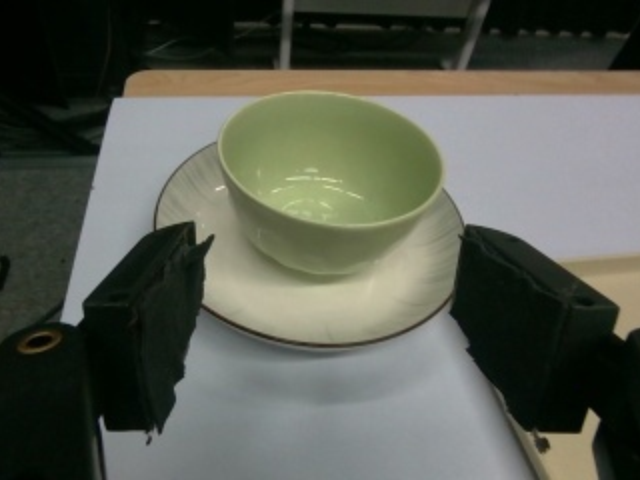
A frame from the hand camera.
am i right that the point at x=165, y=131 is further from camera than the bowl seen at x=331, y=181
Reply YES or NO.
YES

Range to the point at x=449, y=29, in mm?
Approx. 2152 millimetres

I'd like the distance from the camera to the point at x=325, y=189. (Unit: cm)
Approx. 30.0 centimetres

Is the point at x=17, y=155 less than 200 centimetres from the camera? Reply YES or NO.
YES

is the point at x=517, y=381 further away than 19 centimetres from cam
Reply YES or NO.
NO

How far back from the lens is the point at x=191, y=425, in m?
Approx. 0.194 metres

